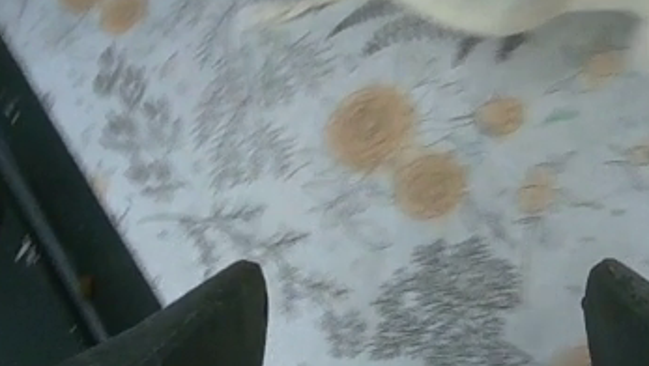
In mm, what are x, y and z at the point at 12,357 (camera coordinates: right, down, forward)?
(-136, 77, 375)

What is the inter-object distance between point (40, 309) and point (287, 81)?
0.493 feet

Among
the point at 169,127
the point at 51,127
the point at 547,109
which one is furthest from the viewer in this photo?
the point at 51,127

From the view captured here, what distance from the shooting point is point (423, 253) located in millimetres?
304

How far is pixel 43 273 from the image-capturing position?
0.389 m

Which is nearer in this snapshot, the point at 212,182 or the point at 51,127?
the point at 212,182

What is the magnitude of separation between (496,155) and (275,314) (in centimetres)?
10.6

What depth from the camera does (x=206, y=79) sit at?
0.394m

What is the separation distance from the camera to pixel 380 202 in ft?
1.056

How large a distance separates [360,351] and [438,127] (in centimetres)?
9.4

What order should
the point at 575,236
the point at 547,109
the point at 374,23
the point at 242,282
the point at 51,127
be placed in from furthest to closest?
the point at 51,127 → the point at 374,23 → the point at 547,109 → the point at 575,236 → the point at 242,282

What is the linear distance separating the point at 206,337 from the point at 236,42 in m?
0.298

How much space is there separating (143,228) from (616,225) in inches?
8.16

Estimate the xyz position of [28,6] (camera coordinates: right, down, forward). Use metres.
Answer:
(-0.166, -0.101, 0.483)

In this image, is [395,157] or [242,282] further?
[395,157]

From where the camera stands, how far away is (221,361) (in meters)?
0.119

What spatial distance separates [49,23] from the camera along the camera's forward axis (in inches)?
18.40

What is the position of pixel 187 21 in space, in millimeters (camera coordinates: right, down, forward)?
(-67, -81, 417)

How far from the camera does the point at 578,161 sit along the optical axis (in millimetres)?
290

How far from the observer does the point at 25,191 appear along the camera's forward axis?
0.438m

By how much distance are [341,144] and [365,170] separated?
0.019m

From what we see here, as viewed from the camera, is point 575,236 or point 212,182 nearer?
point 575,236

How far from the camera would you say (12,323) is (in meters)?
0.384
